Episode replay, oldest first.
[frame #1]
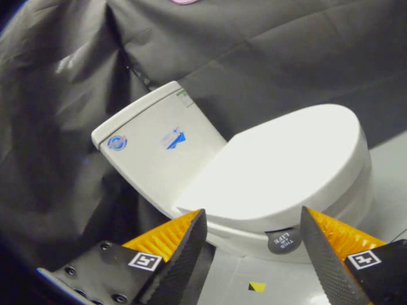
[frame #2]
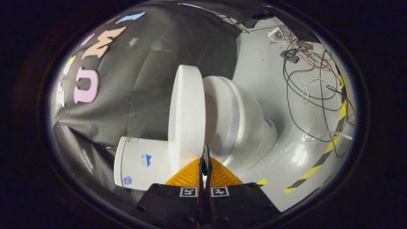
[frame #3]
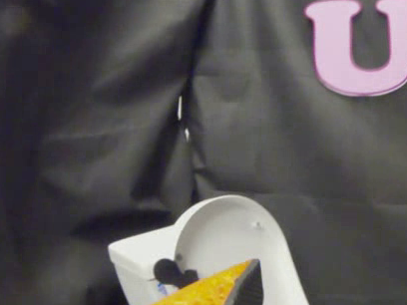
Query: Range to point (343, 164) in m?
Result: ~0.728 meters
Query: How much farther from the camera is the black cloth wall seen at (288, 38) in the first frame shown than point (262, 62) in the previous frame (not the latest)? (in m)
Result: 0.057 meters
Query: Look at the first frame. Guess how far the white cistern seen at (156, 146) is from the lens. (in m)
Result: ~0.513 meters
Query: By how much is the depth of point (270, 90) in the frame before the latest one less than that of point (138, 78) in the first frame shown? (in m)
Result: 0.421 meters
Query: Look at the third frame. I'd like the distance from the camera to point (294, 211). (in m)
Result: ~0.815 meters
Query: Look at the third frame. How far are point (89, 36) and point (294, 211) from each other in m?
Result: ~0.763 meters
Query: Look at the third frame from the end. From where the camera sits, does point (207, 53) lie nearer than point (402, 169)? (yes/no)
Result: no
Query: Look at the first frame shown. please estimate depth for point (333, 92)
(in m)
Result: ~0.447 meters
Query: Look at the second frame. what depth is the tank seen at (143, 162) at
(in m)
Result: ~0.352 meters
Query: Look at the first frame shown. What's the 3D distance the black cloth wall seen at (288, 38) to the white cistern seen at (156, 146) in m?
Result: ~0.513 meters
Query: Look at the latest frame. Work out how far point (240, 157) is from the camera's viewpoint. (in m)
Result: ~0.901 meters
